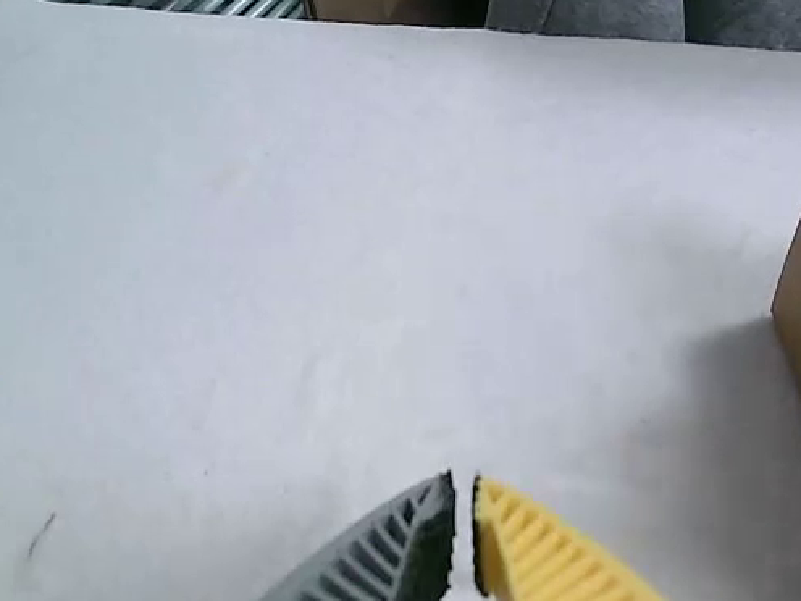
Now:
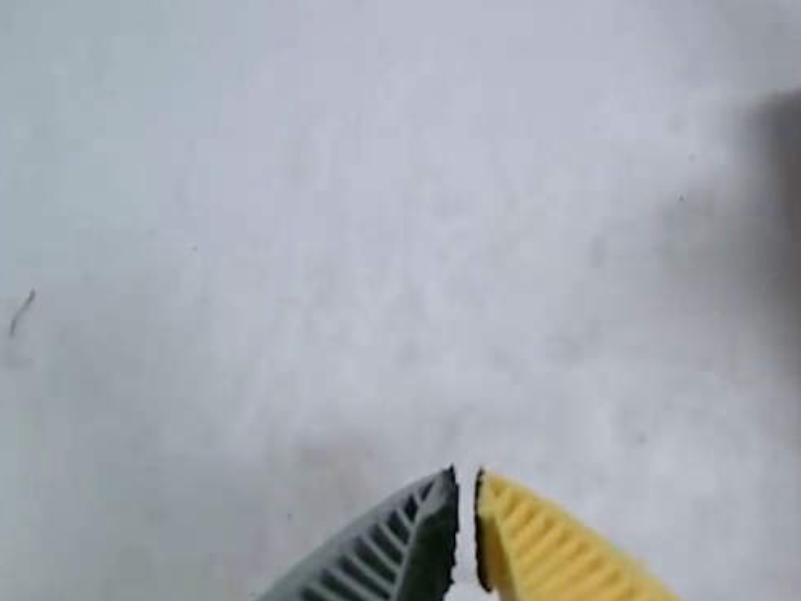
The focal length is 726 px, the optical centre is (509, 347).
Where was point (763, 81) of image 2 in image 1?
[708, 317]
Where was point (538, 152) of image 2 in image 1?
[516, 379]
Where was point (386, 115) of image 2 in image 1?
[383, 349]
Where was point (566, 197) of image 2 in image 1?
[540, 419]
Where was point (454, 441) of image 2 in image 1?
out of view
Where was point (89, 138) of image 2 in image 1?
[118, 372]
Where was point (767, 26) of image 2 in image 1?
[709, 271]
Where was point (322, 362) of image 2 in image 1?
hidden
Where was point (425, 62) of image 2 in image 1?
[418, 303]
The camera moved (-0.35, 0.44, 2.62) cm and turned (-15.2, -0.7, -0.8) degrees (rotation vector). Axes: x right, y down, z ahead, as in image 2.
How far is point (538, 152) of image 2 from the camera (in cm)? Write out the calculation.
Match in image 1: (516, 379)
Lens distortion: small
Without the rotation = (516, 379) rotated by (15.2, 0.7, 0.8) degrees = (526, 184)
Shift in y = 184 - 152 = 32 px
Pixels from centre = 184 - 347 = -163 px
Depth = (focal length * move down - pixels from centre * move ahead) / shift = (726 * 0.44 - (-163) * 2.62) / 32 = (319.44 - (-427.06)) / 32 = 746.5 / 32 = 23.3 cm
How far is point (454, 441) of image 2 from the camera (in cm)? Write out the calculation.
Match in image 1: out of view, so can't triangulate
Depth by eye: about 19.5 cm
